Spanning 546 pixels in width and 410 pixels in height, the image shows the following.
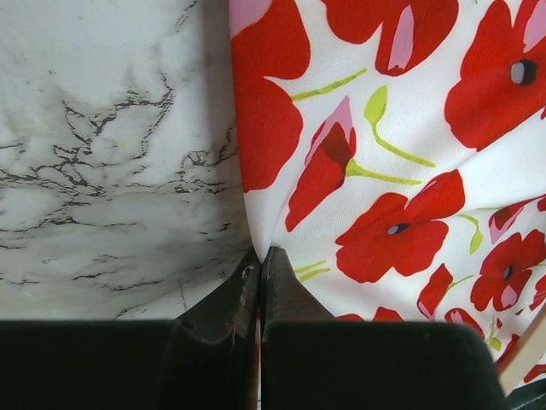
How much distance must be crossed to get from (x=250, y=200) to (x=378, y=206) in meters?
0.06

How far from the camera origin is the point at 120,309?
14.0 cm

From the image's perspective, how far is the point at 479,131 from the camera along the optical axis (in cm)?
14.7

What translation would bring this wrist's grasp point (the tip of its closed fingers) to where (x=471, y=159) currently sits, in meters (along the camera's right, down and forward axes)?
(0.088, -0.040, 0.008)

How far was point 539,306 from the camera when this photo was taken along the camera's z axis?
24.4 centimetres

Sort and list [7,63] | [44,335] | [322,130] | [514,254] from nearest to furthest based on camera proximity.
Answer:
[44,335] < [7,63] < [322,130] < [514,254]

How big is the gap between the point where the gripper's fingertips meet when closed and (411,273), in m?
0.08

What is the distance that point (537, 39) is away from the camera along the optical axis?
5.56 inches

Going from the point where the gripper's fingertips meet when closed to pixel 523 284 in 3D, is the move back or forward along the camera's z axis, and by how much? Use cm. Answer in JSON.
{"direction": "forward", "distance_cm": 8.3}

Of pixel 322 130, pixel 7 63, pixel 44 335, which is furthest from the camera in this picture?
pixel 322 130

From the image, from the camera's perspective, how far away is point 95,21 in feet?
0.33

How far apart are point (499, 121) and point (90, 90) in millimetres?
151

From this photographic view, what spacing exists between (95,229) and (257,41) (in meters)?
0.08

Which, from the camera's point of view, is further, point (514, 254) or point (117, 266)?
point (514, 254)

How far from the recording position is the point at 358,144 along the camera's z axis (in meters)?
0.14

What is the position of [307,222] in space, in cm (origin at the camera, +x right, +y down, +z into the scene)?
(1.4, 0.7, 14.3)

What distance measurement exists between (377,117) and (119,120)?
0.286ft

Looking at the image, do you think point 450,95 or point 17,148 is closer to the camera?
point 17,148

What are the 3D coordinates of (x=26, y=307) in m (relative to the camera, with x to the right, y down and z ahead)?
(-0.083, 0.035, 0.126)

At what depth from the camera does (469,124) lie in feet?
0.48

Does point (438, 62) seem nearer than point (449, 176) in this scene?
Yes

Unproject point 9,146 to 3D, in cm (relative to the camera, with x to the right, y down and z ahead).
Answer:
(-7.4, -1.6, 10.5)

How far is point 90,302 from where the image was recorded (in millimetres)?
134

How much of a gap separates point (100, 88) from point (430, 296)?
18.4cm

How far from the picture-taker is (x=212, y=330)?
0.07 m

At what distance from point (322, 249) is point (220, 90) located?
0.08 m

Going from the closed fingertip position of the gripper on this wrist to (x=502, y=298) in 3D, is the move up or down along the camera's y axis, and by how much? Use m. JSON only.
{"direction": "down", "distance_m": 0.039}
